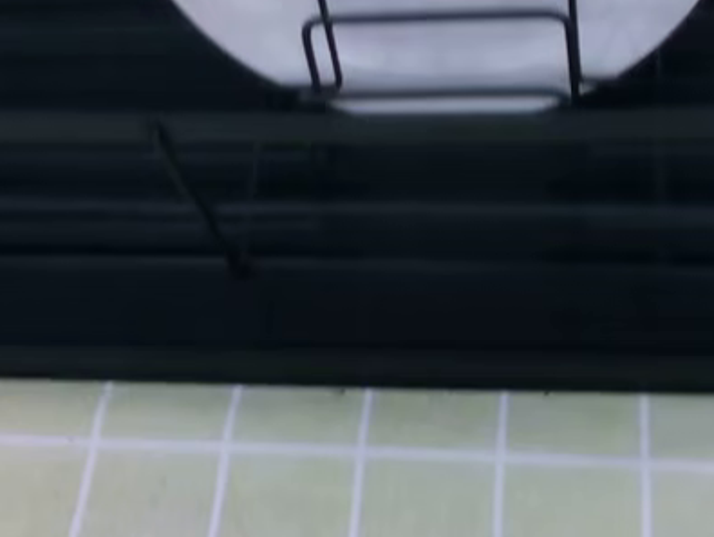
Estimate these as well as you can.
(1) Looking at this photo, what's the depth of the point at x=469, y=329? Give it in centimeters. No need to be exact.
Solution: Maybe 38 centimeters.
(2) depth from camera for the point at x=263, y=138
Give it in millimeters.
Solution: Approximately 303 millimeters.
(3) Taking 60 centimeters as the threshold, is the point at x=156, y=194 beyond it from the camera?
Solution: no
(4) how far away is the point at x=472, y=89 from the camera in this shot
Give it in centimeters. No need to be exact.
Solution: The depth is 41 centimeters.
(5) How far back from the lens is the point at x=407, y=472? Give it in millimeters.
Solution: I'd say 373 millimeters.
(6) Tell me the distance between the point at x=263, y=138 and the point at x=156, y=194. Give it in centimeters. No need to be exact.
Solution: I get 14 centimeters.
